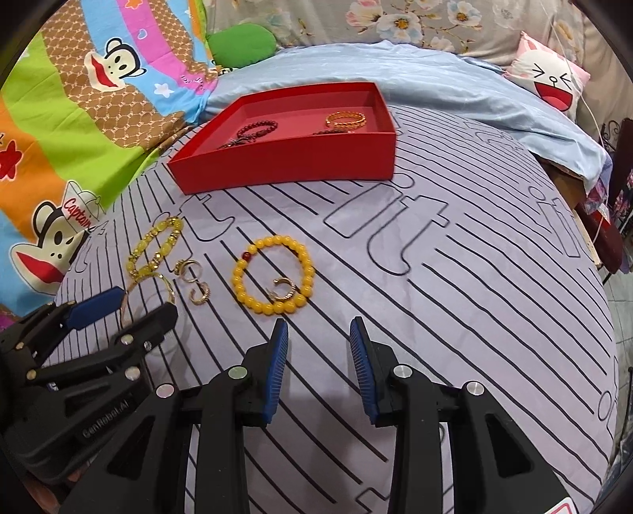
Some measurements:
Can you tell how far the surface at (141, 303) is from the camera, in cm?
17.8 centimeters, roughly.
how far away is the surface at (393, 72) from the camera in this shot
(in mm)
Somewhere near 425 millimeters.
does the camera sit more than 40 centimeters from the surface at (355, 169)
Nope
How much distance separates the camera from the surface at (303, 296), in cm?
The depth is 15.8 centimeters.
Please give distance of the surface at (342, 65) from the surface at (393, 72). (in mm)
Around 165 millimeters, point to point.
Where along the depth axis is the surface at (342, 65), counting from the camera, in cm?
50.2 centimeters, roughly.
